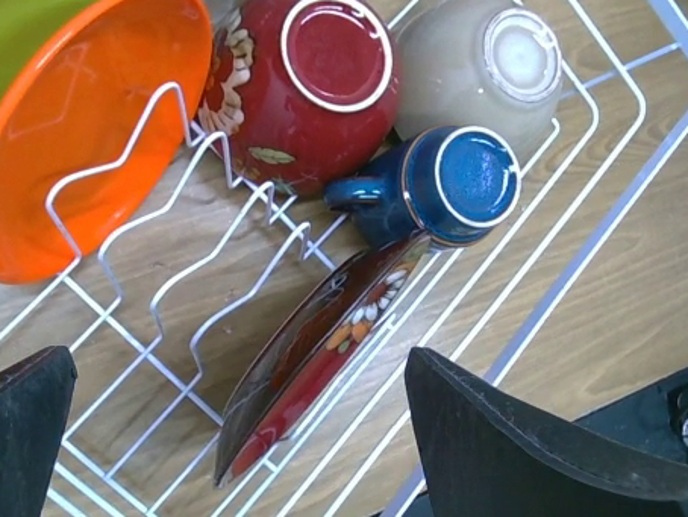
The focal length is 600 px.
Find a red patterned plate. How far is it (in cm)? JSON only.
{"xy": [325, 331], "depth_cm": 22.4}
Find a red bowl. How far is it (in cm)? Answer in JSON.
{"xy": [305, 81], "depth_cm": 28.0}
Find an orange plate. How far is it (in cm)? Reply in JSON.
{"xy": [65, 119], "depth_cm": 23.5}
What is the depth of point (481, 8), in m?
0.326
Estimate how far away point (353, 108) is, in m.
0.288
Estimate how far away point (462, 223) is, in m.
0.283
